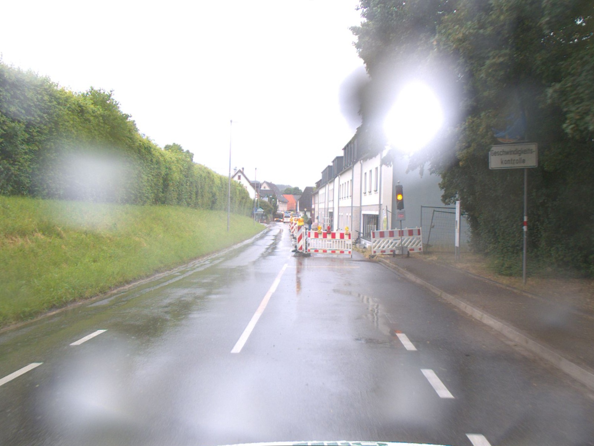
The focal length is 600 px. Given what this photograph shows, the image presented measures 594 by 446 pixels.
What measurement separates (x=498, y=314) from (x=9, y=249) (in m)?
8.83

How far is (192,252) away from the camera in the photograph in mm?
23939

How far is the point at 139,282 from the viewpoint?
603 inches

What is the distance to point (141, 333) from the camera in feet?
27.1

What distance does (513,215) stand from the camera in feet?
51.7

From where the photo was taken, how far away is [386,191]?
33.0 metres

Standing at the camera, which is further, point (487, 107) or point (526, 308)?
point (487, 107)

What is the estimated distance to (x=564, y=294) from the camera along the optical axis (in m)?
10.8

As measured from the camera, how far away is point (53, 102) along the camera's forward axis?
19.8 metres

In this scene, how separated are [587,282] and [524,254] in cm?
275

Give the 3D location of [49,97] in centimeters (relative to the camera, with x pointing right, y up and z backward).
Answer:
(-798, 383, -1944)

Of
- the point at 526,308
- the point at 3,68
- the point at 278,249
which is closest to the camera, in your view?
the point at 526,308

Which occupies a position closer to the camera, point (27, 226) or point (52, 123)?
point (27, 226)

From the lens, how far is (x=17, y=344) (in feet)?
30.5

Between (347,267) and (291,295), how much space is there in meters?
2.89

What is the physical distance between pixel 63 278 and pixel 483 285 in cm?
858

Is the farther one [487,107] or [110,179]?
[110,179]

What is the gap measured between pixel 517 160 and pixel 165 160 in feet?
84.5

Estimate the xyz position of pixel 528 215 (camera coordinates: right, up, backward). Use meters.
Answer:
(5.87, 0.20, -15.12)

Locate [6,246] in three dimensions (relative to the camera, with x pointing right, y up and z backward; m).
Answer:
(-5.65, -0.44, -11.77)

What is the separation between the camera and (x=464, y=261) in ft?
62.1

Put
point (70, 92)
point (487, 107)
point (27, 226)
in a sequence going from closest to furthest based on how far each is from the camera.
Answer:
point (487, 107) → point (27, 226) → point (70, 92)

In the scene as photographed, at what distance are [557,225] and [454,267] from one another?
4025mm
